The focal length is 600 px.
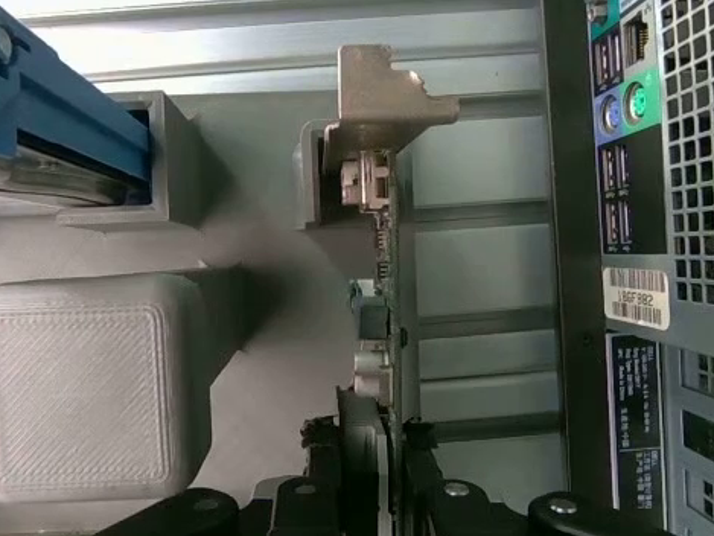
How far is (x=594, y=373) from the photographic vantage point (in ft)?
0.692

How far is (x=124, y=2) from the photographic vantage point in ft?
0.703

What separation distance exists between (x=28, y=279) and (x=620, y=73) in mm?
211

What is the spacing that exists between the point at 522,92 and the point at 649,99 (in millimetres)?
57

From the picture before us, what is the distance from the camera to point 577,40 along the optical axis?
0.671 feet

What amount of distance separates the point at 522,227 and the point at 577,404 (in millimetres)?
66

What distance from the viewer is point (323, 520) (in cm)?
9.4

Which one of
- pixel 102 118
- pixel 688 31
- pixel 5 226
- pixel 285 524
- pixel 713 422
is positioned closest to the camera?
pixel 285 524

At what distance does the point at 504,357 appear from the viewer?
0.227m

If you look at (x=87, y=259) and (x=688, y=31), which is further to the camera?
(x=87, y=259)

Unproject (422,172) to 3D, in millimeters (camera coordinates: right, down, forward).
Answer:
(24, -35, 223)

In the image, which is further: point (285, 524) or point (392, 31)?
point (392, 31)

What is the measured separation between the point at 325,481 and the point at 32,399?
0.057 m

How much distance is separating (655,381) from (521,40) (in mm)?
131

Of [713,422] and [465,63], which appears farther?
[465,63]

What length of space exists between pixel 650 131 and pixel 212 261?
146 mm

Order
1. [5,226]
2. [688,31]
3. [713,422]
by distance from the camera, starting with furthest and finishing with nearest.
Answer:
[5,226]
[713,422]
[688,31]

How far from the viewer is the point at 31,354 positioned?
73 mm

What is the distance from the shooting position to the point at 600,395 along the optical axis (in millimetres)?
211

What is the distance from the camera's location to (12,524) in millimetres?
209

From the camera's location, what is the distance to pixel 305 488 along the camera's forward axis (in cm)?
10.8

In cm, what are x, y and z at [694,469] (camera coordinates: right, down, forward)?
(11.0, 6.6, 19.8)

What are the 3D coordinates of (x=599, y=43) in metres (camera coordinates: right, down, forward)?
(0.079, -0.074, 0.200)
